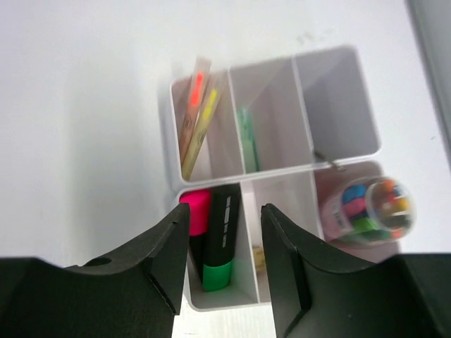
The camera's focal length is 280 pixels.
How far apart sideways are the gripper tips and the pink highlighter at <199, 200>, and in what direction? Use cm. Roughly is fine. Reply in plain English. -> Estimate: 2 cm to the left.
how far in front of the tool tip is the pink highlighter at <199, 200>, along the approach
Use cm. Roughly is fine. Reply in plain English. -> It's 5 cm.
